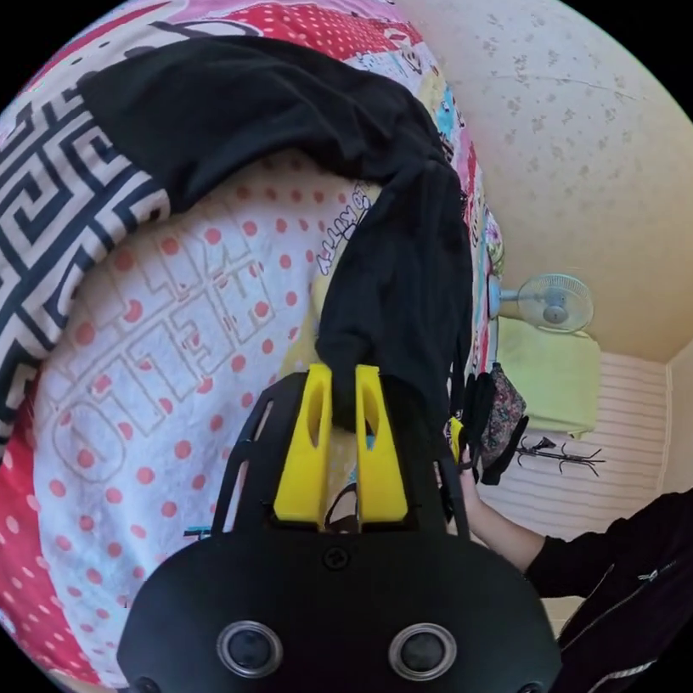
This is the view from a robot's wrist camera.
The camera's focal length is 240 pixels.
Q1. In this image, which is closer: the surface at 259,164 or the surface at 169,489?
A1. surface at 169,489

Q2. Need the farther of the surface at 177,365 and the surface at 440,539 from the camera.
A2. surface at 177,365

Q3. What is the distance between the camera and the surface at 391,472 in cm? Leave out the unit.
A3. 6.9

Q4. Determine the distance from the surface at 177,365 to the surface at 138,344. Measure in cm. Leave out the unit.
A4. 1.9

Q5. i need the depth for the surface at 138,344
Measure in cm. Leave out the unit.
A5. 7.0

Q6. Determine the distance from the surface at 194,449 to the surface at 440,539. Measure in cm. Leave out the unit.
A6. 10.3

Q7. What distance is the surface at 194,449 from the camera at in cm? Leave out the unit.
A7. 8.9

